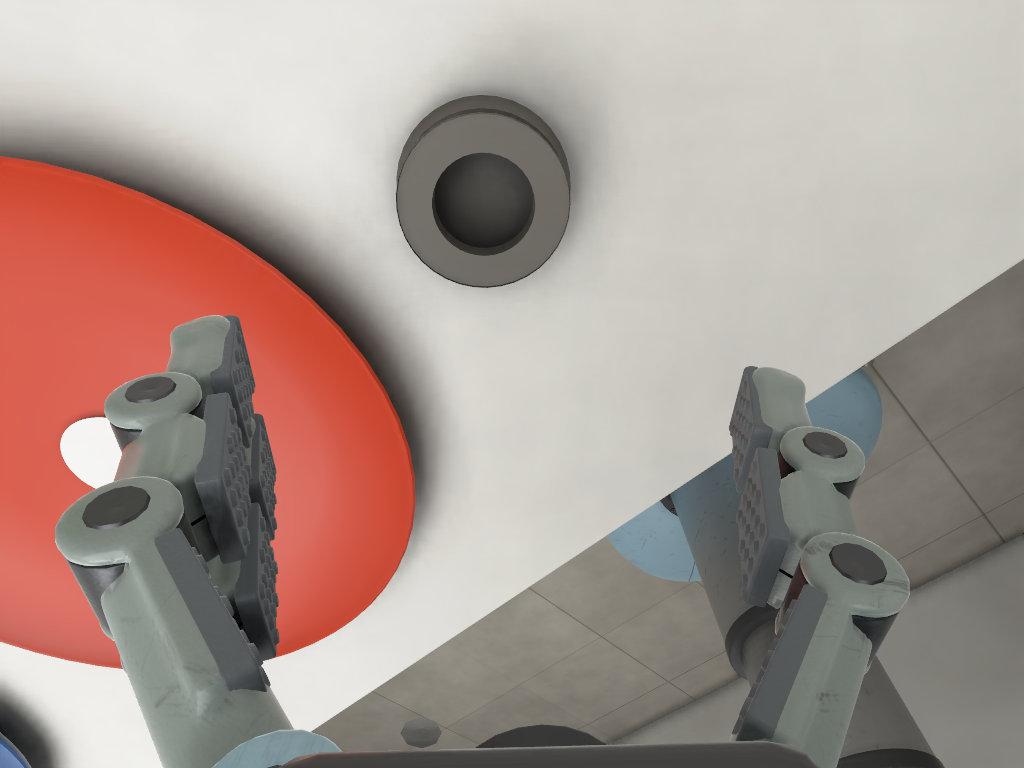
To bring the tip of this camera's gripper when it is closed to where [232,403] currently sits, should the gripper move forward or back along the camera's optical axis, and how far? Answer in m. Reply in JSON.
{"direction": "back", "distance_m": 0.030}

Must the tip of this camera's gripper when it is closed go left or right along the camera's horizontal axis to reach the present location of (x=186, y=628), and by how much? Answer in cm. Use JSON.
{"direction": "left", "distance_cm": 3.3}

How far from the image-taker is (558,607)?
154.0cm

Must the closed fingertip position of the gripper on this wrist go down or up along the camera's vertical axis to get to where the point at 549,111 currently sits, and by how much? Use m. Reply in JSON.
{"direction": "up", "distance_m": 0.117}

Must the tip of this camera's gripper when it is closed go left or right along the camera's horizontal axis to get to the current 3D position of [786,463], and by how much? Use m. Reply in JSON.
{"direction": "right", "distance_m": 0.055}

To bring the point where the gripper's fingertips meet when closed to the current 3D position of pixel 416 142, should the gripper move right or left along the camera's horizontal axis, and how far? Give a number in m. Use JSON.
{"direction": "left", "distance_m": 0.035}

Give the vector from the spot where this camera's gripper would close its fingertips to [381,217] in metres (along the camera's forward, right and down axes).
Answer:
(0.129, -0.056, -0.079)

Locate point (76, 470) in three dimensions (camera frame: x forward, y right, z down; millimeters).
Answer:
(339, -241, 48)

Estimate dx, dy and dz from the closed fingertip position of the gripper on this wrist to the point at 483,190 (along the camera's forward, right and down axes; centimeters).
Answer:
(12.0, -1.0, -8.8)

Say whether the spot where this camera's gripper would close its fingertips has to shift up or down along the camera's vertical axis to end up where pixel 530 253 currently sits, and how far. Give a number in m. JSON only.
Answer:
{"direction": "up", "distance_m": 0.059}

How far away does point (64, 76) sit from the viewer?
241mm

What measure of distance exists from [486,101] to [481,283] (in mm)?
72

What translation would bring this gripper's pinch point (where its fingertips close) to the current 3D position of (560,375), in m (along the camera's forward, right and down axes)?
(0.177, 0.028, -0.009)

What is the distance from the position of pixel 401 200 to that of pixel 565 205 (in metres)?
0.07

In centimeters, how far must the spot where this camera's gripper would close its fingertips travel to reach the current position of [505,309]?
16.1

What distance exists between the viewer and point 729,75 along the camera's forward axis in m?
0.25

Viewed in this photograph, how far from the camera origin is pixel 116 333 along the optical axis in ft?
0.97

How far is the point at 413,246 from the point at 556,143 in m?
0.07

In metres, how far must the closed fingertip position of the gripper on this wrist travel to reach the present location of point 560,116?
0.16

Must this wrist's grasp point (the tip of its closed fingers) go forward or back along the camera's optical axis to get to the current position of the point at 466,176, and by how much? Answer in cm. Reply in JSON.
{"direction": "forward", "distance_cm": 11.6}
